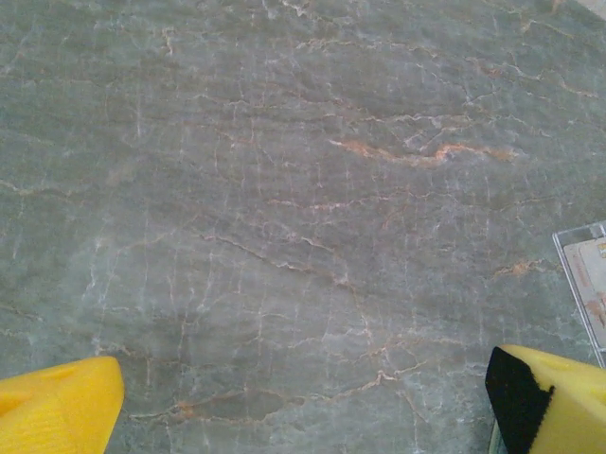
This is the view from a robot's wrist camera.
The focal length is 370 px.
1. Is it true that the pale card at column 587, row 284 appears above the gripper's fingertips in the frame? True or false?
True
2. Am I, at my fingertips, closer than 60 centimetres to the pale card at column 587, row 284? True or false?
True
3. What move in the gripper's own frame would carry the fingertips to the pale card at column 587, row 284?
Right 23.6 centimetres, down 10.4 centimetres, forward 19.0 centimetres
